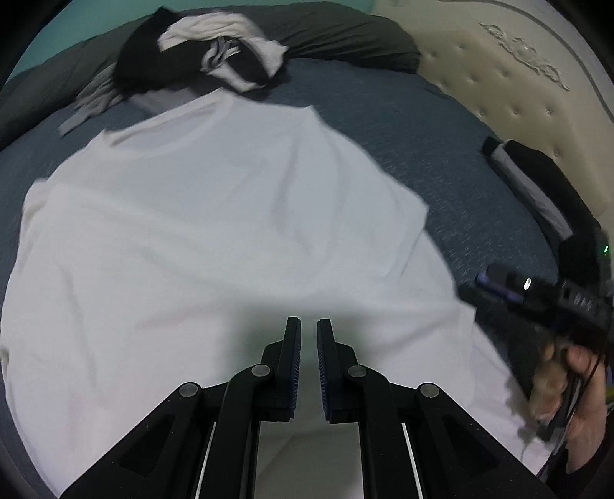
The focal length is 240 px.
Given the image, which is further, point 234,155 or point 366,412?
point 234,155

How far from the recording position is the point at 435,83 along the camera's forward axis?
0.630 meters

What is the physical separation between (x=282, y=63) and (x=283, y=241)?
40.2 cm

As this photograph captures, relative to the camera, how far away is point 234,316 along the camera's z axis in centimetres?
14.3

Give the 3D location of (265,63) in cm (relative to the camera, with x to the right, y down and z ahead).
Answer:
(-7.7, -36.7, 31.7)

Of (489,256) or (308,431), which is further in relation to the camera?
(489,256)

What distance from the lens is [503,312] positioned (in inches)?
8.28

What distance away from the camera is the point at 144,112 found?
259mm

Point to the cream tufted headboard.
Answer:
(518, 88)

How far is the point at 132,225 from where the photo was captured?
0.155m

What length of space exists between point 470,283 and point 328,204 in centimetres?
18.1

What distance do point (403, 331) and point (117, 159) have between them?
341mm

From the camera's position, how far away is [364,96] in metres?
0.426

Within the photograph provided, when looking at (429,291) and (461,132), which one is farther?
(461,132)

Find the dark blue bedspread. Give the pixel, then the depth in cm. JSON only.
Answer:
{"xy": [422, 127], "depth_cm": 40.1}

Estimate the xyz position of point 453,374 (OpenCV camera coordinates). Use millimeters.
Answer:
(122, 93, 158)

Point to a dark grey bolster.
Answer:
(345, 42)

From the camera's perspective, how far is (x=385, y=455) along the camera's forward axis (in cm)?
4.0

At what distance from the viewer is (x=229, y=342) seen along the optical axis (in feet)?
0.443

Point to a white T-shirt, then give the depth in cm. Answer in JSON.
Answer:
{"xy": [230, 230], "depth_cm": 17.4}

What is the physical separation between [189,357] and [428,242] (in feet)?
0.759

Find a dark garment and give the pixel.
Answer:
(537, 180)
